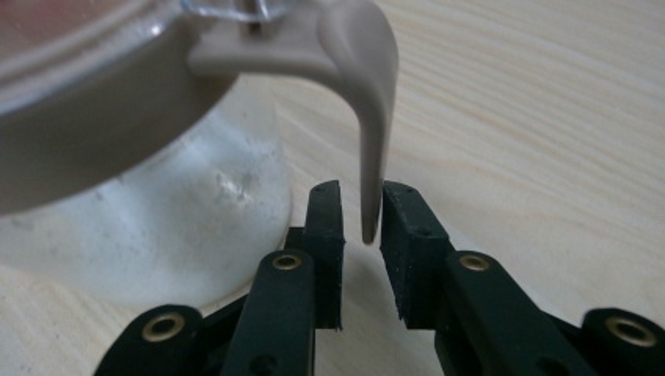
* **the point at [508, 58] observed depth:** 0.175 meters
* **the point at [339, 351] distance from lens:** 0.108 meters
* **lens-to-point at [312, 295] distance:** 0.061 meters
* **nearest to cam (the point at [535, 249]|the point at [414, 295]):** the point at [414, 295]
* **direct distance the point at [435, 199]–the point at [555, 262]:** 0.048 meters
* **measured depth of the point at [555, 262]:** 0.122 meters
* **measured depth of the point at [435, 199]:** 0.135 meters
